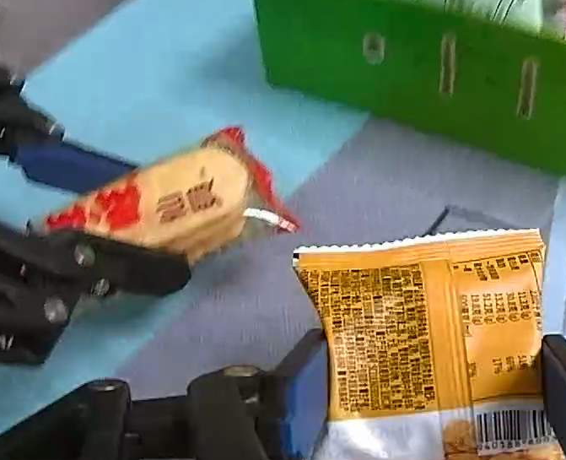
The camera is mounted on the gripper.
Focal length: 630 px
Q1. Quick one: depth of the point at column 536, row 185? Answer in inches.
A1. 10 in or so.

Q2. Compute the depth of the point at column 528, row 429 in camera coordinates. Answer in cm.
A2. The point at column 528, row 429 sits about 12 cm away.

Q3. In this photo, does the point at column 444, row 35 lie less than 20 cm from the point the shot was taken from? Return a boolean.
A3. false

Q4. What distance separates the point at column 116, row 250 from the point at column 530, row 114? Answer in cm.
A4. Best guess: 17 cm.

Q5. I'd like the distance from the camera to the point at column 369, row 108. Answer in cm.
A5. Depth: 31 cm.

